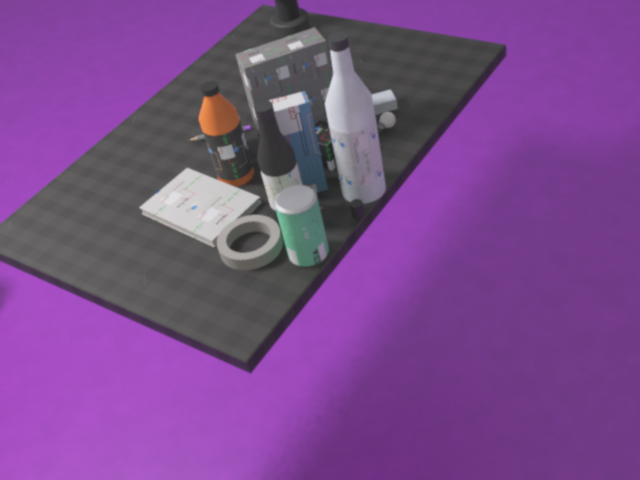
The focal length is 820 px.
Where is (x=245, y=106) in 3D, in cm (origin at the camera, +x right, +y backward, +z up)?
(-15.3, -169.5, 27.4)

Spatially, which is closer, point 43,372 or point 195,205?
point 195,205

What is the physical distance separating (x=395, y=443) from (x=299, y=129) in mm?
946

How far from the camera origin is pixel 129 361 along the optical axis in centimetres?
232.5

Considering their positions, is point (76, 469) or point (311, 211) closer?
point (311, 211)

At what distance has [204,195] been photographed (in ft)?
4.850

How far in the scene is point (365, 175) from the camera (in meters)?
1.371

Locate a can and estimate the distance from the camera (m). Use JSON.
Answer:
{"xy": [302, 225], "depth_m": 1.258}

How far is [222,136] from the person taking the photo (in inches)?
56.31

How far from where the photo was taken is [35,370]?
7.743 ft

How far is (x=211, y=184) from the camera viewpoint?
149.8 centimetres

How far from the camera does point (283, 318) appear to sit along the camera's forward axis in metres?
1.255

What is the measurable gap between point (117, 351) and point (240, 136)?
1124 mm

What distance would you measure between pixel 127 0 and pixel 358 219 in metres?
3.066

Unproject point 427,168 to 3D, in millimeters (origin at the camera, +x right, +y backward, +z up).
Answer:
(355, -2721, 236)

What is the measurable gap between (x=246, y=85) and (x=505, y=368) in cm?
105.7

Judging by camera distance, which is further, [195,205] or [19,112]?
[19,112]

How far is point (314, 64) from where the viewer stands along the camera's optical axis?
1.456 meters

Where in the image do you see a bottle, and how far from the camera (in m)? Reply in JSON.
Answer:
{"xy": [353, 127], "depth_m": 1.304}
